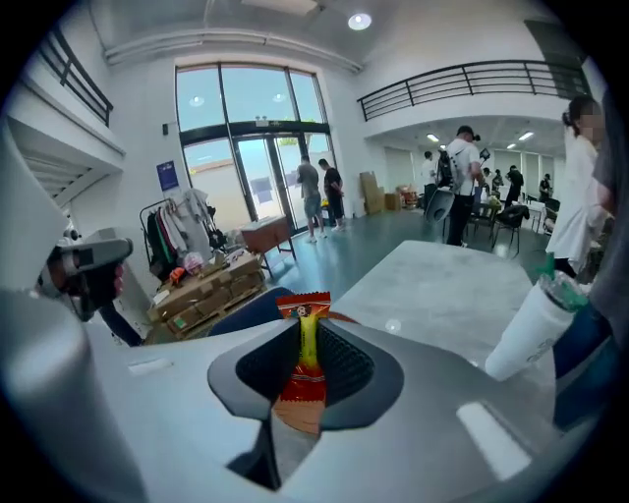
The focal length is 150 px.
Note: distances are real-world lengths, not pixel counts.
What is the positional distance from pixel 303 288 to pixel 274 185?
237.9cm

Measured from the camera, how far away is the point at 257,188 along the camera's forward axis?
2.884 metres

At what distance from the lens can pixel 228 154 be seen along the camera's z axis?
241.2 centimetres

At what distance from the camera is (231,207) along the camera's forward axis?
270.7 centimetres

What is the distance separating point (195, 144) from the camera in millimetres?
1987

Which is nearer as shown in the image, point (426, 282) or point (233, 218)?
point (426, 282)

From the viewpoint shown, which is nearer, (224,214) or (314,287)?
(314,287)

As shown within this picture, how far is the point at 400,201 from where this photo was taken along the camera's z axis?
4.828 m

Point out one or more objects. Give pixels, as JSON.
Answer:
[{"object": "packet", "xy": [301, 365]}]

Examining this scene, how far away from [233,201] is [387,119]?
4426 mm

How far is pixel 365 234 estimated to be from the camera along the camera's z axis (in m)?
2.938

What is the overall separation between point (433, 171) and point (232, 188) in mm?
4320

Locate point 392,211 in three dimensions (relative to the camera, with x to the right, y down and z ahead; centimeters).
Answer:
(249.6, -109.5, 422.2)

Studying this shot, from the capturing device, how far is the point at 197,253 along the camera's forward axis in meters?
1.594

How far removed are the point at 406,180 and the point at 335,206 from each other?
16.052 ft

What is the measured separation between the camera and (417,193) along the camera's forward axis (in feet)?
16.783

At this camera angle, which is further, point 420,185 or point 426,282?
point 420,185

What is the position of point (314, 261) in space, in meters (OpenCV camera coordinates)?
(0.045, 0.230, 2.298)
